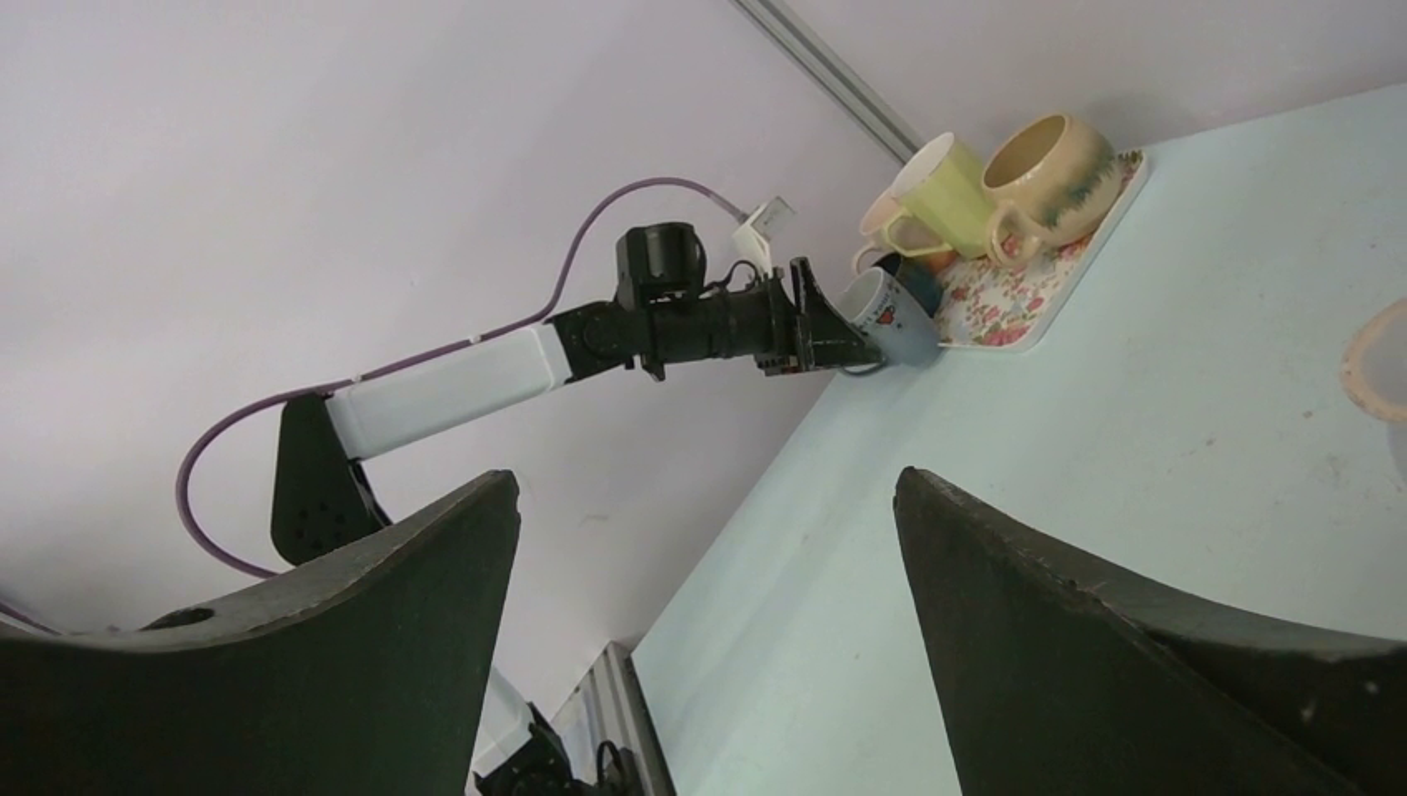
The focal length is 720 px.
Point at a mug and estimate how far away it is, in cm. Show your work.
Pixel: (876, 305)
Edge pixels: (852, 281), (930, 359)
Size in the image = √((930 − 852)² + (359 − 281)²) = 110 px
True size ≈ 10.6 cm
Distance = focal length × true size / size in the image = 720 × 10.6 / 110 = 69.4 cm
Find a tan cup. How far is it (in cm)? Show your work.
Pixel: (1052, 169)
Edge pixels: (996, 206), (1113, 155)
Size in the image = √((1113 − 996)² + (206 − 155)²) = 128 px
True size ≈ 9.8 cm
Distance = focal length × true size / size in the image = 720 × 9.8 / 128 = 55.1 cm
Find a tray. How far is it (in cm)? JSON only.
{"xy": [1004, 302], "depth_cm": 65.5}
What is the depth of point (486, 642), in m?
0.127
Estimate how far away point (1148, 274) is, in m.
0.526
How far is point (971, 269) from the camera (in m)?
0.742
